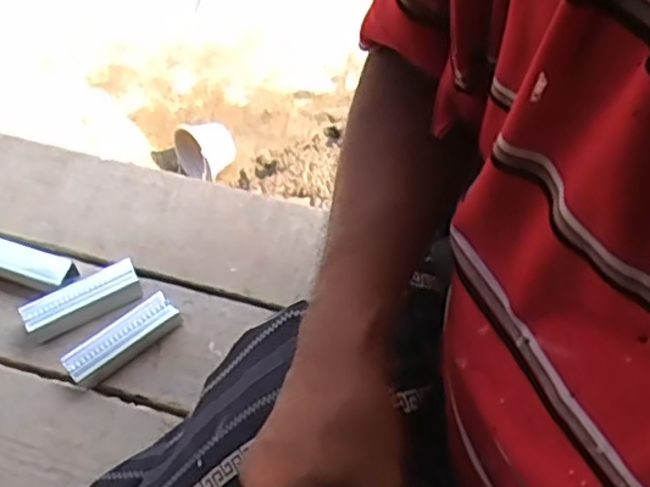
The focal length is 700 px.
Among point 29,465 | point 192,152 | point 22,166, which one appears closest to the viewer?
point 29,465

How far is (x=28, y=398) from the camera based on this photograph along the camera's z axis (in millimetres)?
604

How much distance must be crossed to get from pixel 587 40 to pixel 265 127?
2594 mm

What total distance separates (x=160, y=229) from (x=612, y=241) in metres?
0.484

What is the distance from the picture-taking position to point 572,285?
12.82 inches

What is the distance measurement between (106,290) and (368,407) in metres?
0.352

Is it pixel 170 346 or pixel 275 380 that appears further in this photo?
pixel 170 346

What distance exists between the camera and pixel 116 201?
0.688m

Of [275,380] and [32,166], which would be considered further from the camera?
[32,166]

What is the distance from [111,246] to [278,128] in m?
2.161

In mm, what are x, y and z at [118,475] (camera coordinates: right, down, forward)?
(-164, 185, 550)

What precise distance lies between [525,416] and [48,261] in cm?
46.9

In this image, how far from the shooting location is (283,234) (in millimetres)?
679

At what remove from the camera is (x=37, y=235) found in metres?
0.677

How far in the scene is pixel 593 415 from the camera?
326mm

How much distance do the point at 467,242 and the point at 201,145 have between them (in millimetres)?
2278

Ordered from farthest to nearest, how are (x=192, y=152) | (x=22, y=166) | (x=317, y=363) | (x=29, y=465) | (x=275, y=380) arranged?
(x=192, y=152) → (x=22, y=166) → (x=29, y=465) → (x=275, y=380) → (x=317, y=363)

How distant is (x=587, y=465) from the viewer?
33.0 centimetres

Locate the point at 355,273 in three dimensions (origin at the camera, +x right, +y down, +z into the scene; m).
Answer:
(0.016, 0.016, 0.381)

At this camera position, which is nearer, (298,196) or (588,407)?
(588,407)

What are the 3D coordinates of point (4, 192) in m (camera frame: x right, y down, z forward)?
(-0.325, -0.051, 0.696)

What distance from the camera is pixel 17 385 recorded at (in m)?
0.618

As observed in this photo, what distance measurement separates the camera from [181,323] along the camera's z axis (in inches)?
25.28
